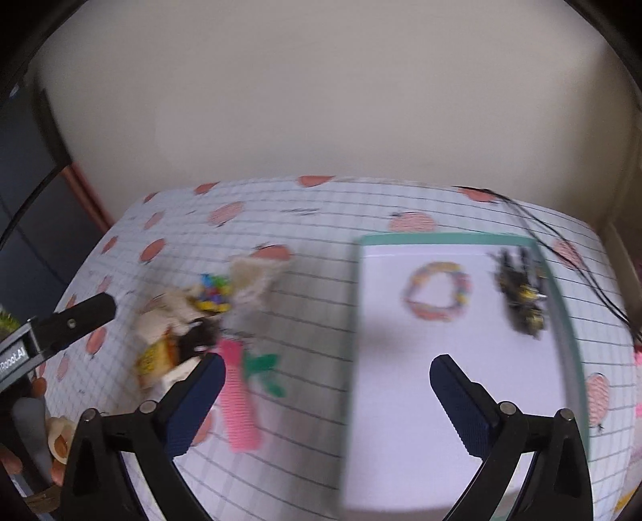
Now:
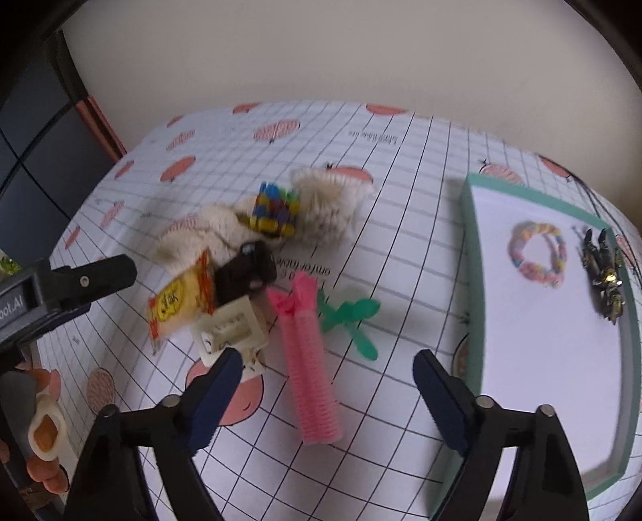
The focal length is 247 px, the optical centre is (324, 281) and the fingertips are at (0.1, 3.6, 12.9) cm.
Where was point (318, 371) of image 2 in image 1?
[241, 406]
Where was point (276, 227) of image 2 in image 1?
[214, 306]
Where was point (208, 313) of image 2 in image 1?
[173, 369]
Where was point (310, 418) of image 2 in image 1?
[236, 437]
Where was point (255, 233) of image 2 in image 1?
[201, 312]
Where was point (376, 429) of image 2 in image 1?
[283, 445]
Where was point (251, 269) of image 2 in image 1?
[199, 338]
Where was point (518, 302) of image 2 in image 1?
[408, 343]
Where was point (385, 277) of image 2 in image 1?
[291, 335]
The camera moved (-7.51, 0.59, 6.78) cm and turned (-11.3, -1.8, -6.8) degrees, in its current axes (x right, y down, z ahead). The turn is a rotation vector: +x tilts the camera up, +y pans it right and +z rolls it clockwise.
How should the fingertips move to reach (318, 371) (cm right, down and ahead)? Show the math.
Match in image 1: (241, 406)
Lens distortion: too large to triangulate
Estimated depth ≈ 13.6 cm
Right of the camera ≈ -0.4 cm
Down from the camera ≈ 5.2 cm
Offset = (right, down, depth) - fingertips = (-0.4, 5.2, 13.6) - (0.1, 3.6, 12.9) = (-0.5, 1.6, 0.7) cm
Between the fingers? maybe
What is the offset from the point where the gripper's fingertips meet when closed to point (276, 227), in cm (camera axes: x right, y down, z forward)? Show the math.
Match in image 1: (214, 306)
Lens distortion: too large to triangulate
Estimated depth ≈ 18.1 cm
Right of the camera ≈ -3.6 cm
Down from the camera ≈ -4.1 cm
Offset = (right, down, depth) - fingertips = (-3.6, -4.1, 18.1) - (0.1, 3.6, 12.9) = (-3.7, -7.7, 5.2) cm
Between the fingers? no
